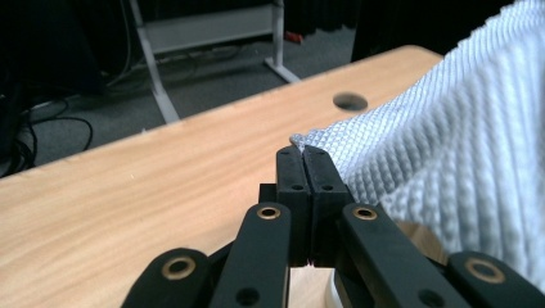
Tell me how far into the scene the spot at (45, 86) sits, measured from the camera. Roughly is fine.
141 cm
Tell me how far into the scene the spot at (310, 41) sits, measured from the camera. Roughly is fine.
222 cm
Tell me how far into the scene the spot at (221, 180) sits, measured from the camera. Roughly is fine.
29 cm
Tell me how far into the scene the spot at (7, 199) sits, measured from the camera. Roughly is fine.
27 cm
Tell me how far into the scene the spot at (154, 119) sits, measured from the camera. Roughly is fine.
140 cm
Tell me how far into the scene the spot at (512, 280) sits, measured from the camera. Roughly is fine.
5 cm
